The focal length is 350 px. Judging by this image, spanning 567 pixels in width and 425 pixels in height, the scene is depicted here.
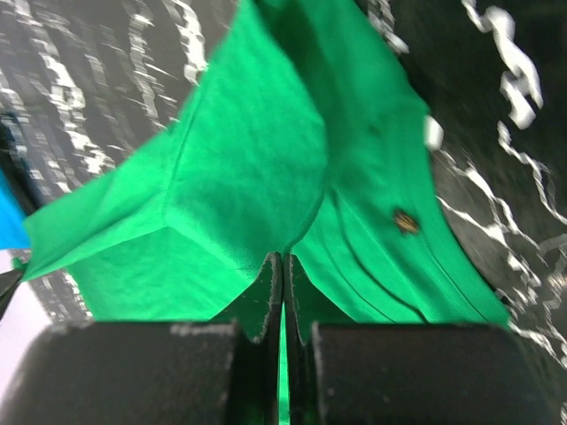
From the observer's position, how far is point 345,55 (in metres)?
0.19

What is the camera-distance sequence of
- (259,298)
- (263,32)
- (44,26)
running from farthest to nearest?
(44,26) → (263,32) → (259,298)

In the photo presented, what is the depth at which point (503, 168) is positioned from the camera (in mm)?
178

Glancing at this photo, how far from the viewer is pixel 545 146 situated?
0.541ft

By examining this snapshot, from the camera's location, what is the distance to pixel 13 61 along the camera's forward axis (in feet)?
1.32

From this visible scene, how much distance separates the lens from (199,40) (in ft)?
0.81

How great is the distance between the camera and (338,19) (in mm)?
189

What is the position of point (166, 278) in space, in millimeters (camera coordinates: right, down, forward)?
(-141, 73, 404)

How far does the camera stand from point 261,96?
19.2cm

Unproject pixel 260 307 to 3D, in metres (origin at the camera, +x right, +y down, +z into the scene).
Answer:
(-0.007, 0.023, 0.088)

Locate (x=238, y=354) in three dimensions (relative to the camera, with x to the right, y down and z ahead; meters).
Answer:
(-0.006, 0.016, 0.040)

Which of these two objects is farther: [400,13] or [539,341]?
[539,341]

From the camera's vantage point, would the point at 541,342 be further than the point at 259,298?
Yes

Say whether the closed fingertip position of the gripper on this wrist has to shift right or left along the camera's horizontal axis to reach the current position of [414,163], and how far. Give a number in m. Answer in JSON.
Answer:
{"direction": "right", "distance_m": 0.075}

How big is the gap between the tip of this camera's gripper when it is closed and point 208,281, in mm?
230

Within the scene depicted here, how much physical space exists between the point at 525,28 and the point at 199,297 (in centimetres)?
35.1

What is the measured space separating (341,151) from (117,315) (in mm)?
471

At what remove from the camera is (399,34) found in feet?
0.59

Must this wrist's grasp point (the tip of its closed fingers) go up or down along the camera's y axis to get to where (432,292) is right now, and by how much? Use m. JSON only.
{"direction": "down", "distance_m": 0.029}

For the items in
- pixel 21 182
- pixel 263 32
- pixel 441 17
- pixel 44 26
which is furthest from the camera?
pixel 21 182

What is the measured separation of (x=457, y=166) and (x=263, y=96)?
11.4 cm

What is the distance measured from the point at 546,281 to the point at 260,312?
0.593ft

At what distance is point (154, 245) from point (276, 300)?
330 millimetres

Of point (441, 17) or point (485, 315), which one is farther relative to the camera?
point (485, 315)

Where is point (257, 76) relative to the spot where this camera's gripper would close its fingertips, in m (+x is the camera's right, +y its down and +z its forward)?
(-0.015, -0.096, 0.041)

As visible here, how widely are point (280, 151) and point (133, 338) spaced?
0.545ft

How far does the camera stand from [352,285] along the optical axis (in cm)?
25.4
